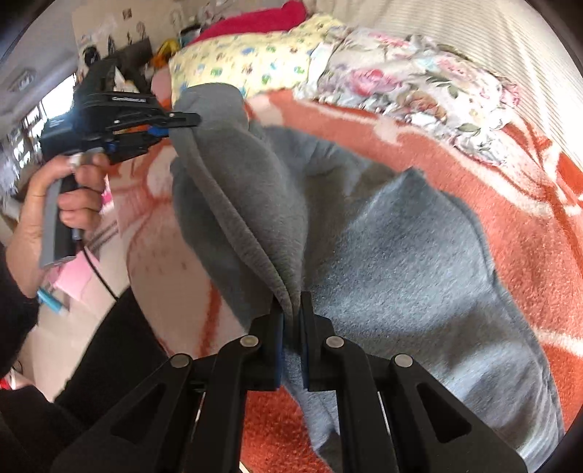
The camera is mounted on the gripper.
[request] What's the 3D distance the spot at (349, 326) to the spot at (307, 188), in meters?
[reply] 0.119 meters
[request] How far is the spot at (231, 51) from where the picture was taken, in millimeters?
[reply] 364 millimeters
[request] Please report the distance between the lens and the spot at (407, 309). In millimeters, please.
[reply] 120 millimeters
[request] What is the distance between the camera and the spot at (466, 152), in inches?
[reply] 9.7 inches
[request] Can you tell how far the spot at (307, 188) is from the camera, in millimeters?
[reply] 189 millimeters
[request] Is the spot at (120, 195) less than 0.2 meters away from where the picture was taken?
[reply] no
